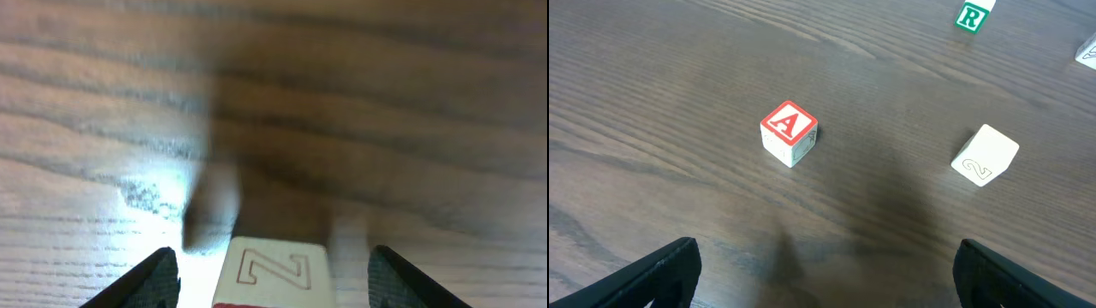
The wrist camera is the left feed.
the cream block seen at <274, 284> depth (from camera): 8.1cm.
